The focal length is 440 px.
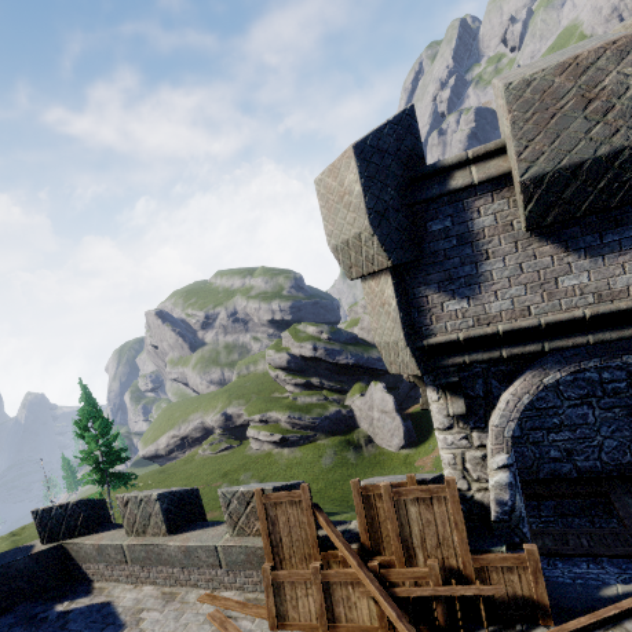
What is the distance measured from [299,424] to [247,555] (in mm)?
51843

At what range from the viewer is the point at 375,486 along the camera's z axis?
24.3 feet

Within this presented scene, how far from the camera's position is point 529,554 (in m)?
6.45

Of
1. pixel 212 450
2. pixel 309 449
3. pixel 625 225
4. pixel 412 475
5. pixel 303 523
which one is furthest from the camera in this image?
pixel 212 450

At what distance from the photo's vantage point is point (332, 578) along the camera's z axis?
7.06 meters

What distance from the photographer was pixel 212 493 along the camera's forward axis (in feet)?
158

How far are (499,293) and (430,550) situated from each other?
4.14m

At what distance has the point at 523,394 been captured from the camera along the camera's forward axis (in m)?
6.81

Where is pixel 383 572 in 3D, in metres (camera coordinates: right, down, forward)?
(1.08, 4.15, 6.85)

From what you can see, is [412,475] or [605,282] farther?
[412,475]

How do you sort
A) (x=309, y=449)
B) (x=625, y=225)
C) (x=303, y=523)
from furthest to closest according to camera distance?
(x=309, y=449)
(x=303, y=523)
(x=625, y=225)

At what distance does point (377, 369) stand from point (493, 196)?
192ft

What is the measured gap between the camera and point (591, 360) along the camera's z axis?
6.48 m

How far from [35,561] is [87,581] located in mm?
1394

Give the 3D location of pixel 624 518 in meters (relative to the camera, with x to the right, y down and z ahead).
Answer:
(5.89, 3.92, 8.60)

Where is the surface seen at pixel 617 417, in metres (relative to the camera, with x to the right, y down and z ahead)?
(6.64, 2.31, 10.16)

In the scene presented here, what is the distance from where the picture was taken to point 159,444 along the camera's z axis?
6988 centimetres

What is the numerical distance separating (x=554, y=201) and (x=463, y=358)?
240 cm

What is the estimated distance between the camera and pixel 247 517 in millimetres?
8583

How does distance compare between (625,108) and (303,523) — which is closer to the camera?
(625,108)

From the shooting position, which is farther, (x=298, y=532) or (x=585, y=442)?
(x=585, y=442)

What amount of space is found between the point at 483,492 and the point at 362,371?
2265 inches

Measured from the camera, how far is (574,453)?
34.5 feet
